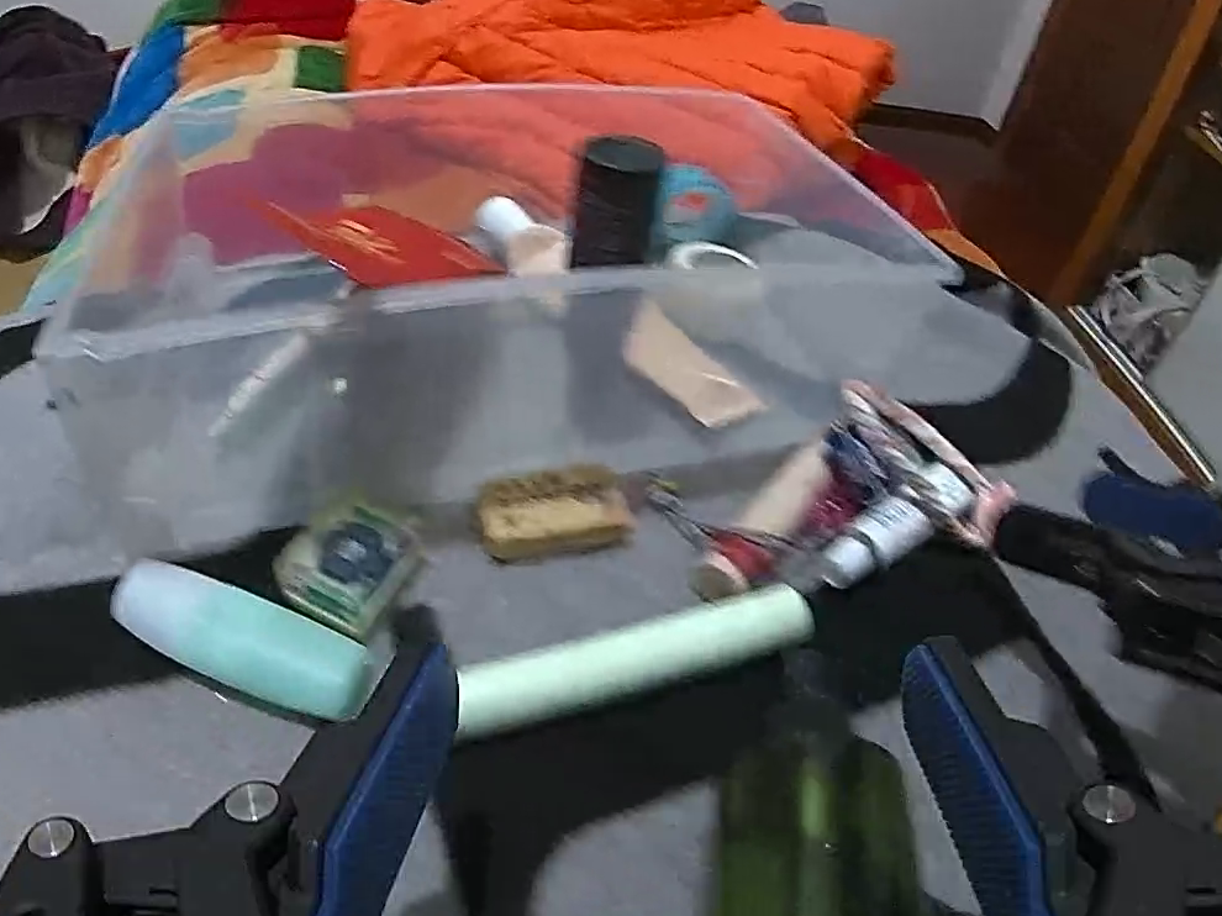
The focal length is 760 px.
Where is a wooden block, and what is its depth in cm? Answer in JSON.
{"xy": [552, 507], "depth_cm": 20.8}
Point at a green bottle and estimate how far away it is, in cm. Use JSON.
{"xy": [812, 872], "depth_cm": 11.5}
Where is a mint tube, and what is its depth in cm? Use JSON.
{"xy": [237, 637], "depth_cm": 15.4}
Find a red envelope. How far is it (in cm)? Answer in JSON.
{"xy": [368, 236], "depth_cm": 21.5}
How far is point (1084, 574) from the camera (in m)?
0.178
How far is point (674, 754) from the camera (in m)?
0.170
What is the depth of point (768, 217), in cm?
31.6
